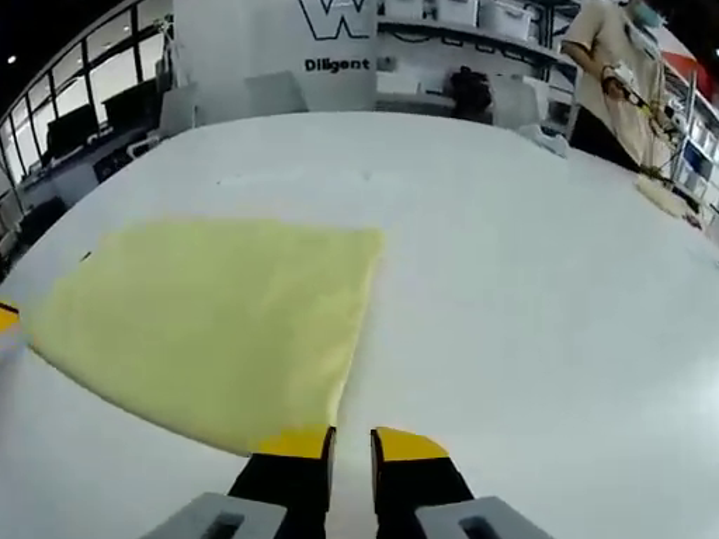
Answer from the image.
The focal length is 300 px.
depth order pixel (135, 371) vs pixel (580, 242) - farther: pixel (580, 242)
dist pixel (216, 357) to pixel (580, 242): 0.413 m
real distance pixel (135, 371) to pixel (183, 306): 0.066 m
